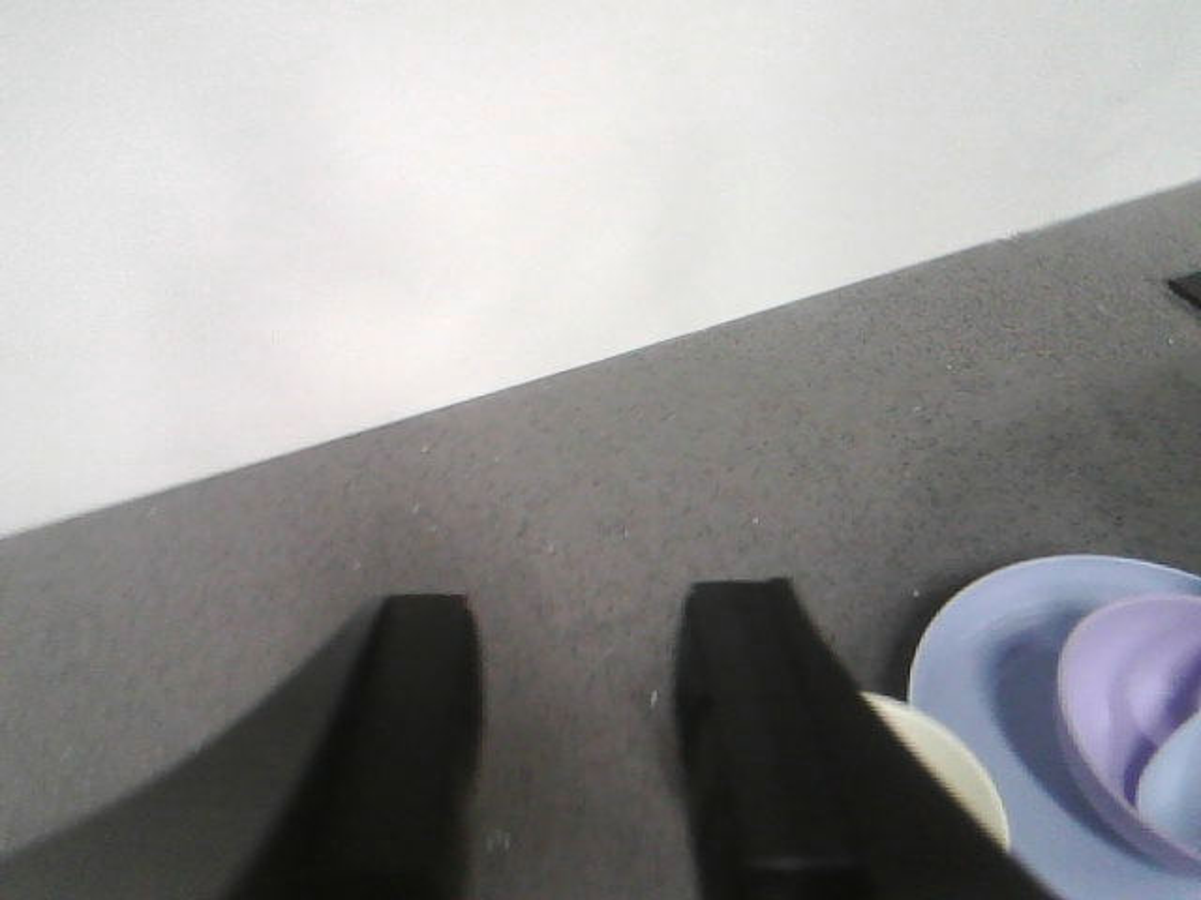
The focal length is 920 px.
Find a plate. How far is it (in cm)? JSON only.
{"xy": [982, 675], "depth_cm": 47.4}
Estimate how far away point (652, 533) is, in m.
0.574
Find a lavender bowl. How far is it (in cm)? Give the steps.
Pixel: (1128, 675)
Opposite edges: (1128, 600), (1128, 840)
Apparent span = 840 - 600 = 240 px
Real span ≈ 11.3 cm
Depth = focal length * real span / apparent span = 920 * 11.3 / 240 = 43.3 cm
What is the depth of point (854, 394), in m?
0.647
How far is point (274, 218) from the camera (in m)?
0.538
